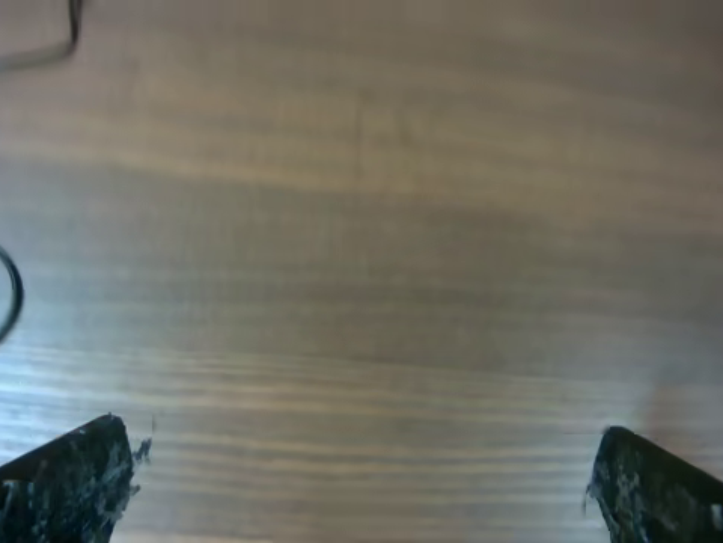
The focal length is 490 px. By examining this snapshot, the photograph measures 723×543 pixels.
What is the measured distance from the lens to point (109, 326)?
26.8cm

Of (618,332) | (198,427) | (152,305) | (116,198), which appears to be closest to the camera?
(198,427)

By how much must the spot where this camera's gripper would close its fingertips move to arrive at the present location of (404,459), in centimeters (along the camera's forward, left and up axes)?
(17.3, -2.3, -6.9)

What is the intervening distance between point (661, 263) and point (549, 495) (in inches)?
8.18

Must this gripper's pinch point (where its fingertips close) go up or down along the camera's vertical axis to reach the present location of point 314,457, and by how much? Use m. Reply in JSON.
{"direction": "down", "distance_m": 0.065}

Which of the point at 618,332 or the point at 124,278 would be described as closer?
the point at 124,278

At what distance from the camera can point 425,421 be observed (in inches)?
11.01

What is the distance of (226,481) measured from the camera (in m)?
0.246

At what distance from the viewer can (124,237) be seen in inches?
11.51

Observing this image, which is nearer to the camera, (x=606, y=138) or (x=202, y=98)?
(x=202, y=98)

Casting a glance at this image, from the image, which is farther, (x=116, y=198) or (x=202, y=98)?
(x=202, y=98)

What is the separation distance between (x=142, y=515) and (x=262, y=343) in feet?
0.333

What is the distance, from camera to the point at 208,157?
33.0 cm

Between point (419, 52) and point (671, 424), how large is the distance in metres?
0.345

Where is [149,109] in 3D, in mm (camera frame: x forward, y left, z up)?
(338, 146, 112)

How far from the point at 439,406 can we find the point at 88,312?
204 mm

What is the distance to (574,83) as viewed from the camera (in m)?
0.448

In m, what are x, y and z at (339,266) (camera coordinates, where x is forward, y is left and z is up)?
(0.313, 0.014, 0.003)

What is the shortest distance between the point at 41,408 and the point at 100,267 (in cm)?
8.0

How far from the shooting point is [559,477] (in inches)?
11.08

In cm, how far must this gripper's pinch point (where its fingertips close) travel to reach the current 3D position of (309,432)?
18.0

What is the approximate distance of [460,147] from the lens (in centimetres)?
38.2

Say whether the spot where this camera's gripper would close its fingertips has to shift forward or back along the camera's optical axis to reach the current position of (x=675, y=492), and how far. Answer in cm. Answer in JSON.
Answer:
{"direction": "back", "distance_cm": 2.4}

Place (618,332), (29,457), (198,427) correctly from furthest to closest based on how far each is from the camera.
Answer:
1. (618,332)
2. (198,427)
3. (29,457)

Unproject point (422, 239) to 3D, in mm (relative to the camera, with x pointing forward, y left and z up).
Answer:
(336, -42, 22)

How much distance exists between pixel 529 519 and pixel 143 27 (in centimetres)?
42.5

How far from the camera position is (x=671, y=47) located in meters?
0.511
